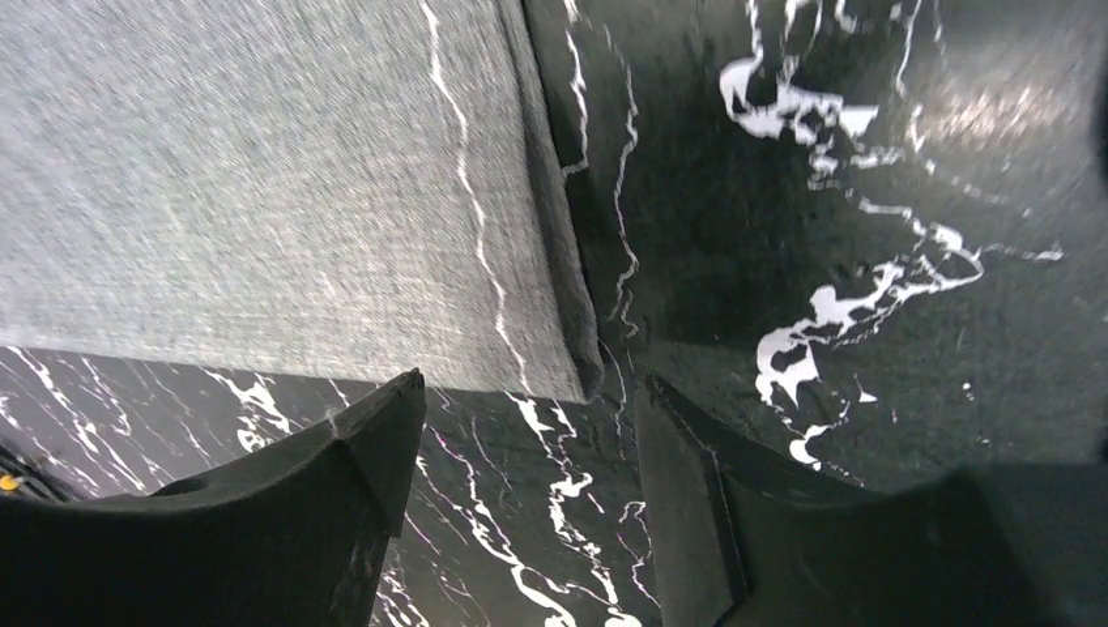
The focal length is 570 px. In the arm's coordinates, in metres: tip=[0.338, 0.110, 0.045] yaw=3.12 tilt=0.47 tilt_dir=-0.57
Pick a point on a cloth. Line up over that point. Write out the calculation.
Cloth: pixel (286, 212)
Where the gripper would land: (567, 322)
Error right in the picture ≈ -0.103 m
Error up in the picture ≈ 0.018 m
Picture right, in the arm's axes = (cos(yaw), sin(yaw)) = (cos(3.12), sin(3.12)) = (-1.000, 0.022)
Picture up, in the arm's axes = (-sin(yaw), cos(yaw)) = (-0.022, -1.000)
Move = error right · picture right + error up · picture up = -0.103 · (-1.000, 0.022) + 0.018 · (-0.022, -1.000) = (0.103, -0.020) m
Goal = tip + move = (0.338, 0.110) + (0.103, -0.020) = (0.441, 0.090) m
Length of the move = √(0.103² + (-0.020)²) = 0.105 m
Lined up already (within 0.02 m)? 0.105 ≥ 0.02, so no
